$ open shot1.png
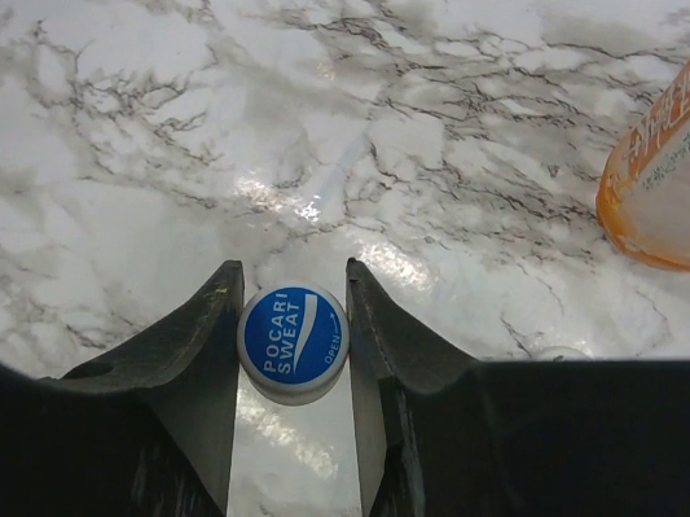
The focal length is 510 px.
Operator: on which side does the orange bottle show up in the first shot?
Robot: right
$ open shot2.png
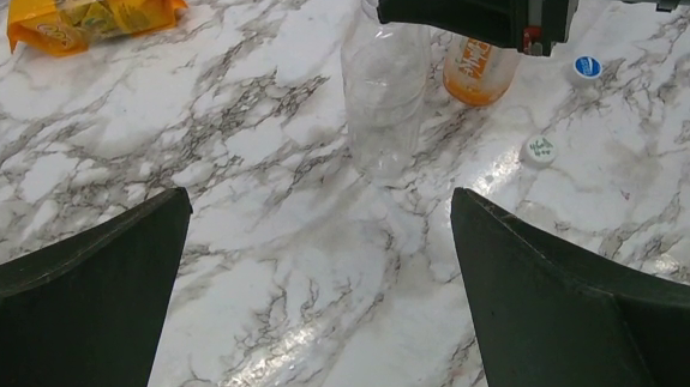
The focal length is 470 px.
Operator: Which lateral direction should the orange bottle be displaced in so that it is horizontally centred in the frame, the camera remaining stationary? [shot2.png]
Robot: left
